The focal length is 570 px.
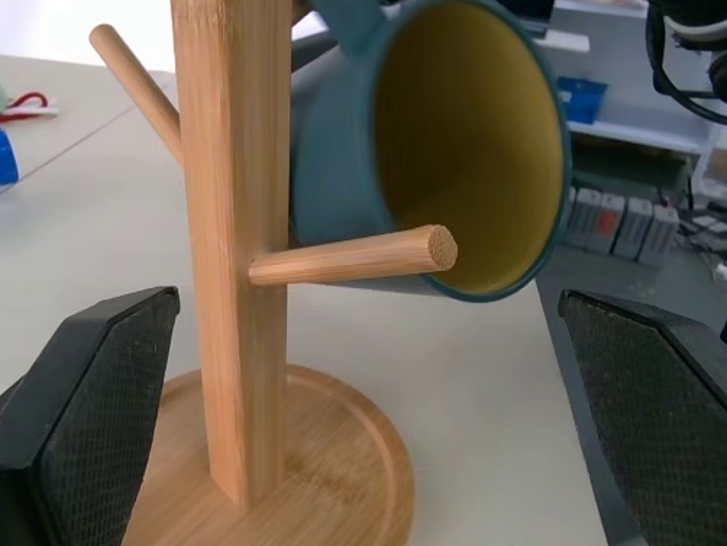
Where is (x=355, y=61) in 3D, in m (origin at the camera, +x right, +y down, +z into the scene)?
(-0.002, -0.052, 0.140)

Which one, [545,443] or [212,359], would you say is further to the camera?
[545,443]

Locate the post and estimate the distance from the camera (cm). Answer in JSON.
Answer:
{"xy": [233, 203], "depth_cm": 14.2}

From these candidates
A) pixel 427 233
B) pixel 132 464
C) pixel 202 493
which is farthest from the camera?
pixel 202 493

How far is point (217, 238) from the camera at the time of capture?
148 millimetres

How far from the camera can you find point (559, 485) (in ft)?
0.83

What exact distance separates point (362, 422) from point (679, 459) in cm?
18.9

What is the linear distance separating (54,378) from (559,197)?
0.14m

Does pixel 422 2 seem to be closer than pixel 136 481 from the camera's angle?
No

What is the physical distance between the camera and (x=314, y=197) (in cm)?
15.3

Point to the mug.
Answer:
(440, 129)

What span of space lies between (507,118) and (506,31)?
2.7 centimetres

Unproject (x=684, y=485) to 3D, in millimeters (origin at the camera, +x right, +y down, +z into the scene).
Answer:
(39, 26, 72)

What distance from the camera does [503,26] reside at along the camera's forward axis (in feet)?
0.52

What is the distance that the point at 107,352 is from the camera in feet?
0.23

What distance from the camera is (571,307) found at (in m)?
0.10

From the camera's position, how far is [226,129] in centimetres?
13.2

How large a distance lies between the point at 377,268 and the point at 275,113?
5.0 centimetres

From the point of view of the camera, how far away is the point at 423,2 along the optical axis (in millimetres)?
144
